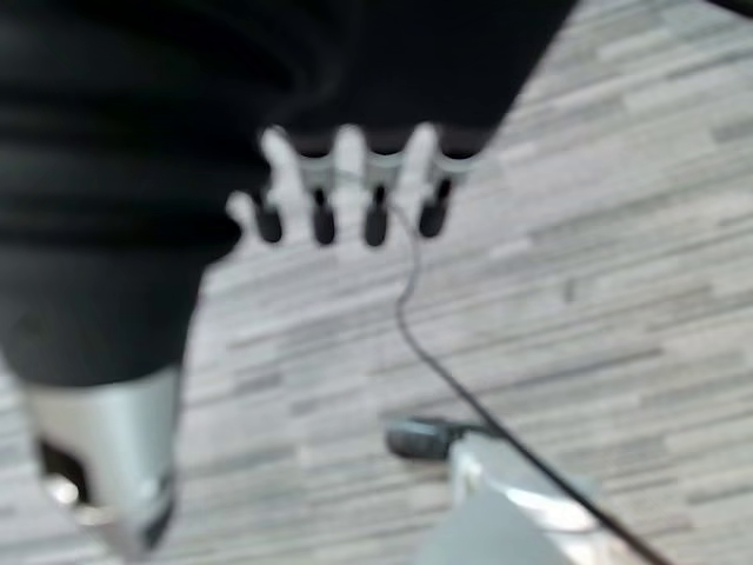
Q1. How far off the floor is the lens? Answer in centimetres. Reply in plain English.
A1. The camera is at 67.9 cm.

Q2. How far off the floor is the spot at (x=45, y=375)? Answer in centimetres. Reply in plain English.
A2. It's 60.7 cm up.

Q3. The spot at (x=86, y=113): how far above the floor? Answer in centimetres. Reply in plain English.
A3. Its height is 63.7 cm.

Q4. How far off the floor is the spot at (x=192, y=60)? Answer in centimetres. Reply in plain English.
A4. Its height is 63.5 cm.

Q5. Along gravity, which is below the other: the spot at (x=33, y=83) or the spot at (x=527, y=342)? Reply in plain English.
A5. The spot at (x=527, y=342) is lower.

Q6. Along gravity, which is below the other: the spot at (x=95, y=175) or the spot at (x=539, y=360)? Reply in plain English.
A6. It's the spot at (x=539, y=360).

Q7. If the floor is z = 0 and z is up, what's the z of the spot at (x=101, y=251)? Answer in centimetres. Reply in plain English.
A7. Its height is 62.1 cm.

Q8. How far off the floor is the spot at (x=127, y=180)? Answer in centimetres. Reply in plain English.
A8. It's 62.7 cm up.

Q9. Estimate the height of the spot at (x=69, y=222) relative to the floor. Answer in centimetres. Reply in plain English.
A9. It's 62.7 cm up.

